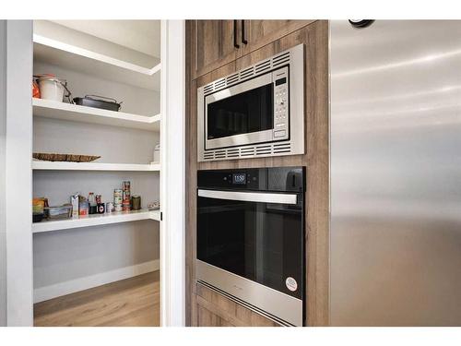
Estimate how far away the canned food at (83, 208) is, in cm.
210.4
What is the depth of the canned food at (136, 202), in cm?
243.8
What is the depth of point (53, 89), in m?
1.759
